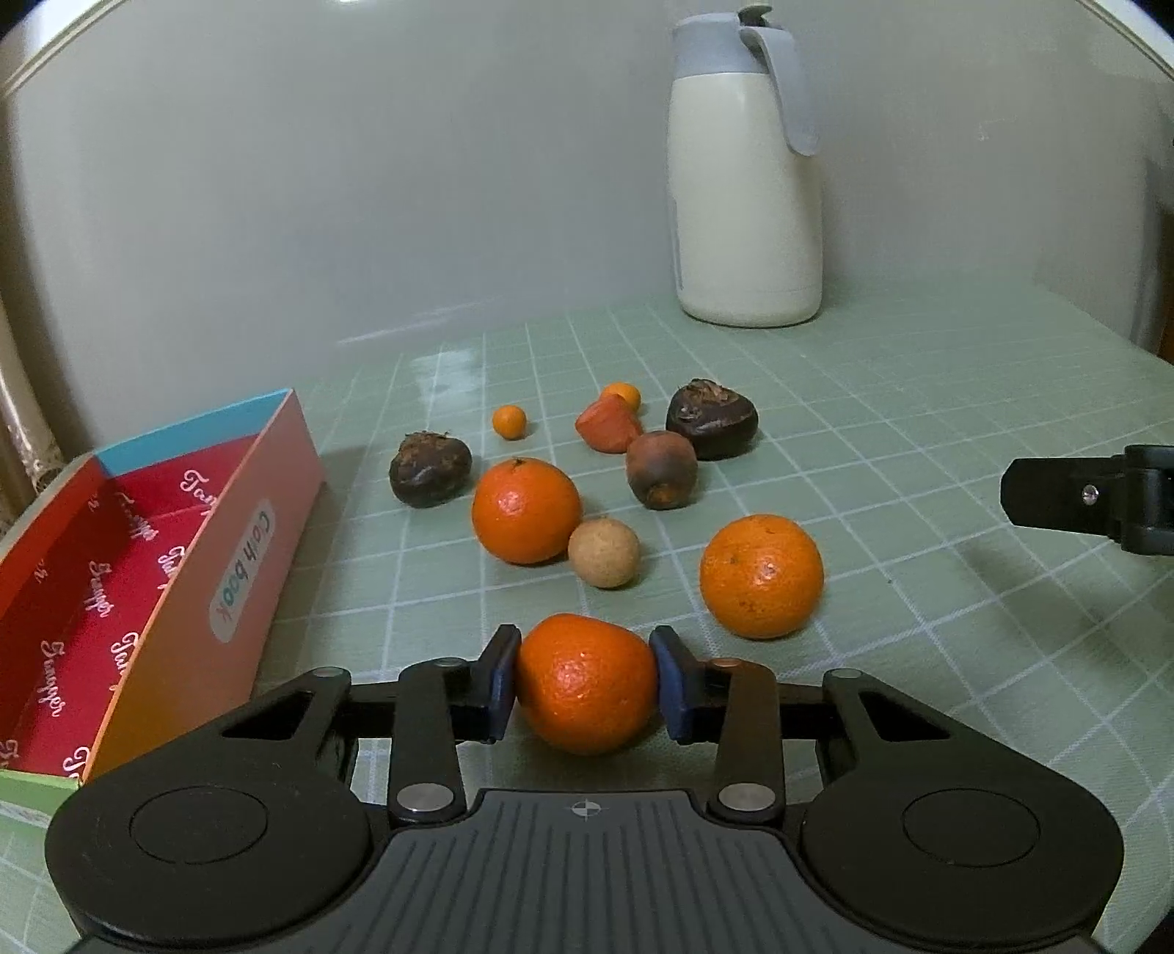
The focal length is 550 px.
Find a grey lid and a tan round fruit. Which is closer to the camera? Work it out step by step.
Grey lid: pixel (712, 47), depth ≈ 28.9 cm
Tan round fruit: pixel (604, 552), depth ≈ 18.3 cm
Compare the depths: 18.3 < 28.9
Closer: tan round fruit
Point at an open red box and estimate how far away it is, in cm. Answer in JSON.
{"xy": [221, 588], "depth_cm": 16.1}
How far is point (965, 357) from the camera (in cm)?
33.5
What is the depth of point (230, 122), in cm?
34.5
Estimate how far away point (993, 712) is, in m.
0.12
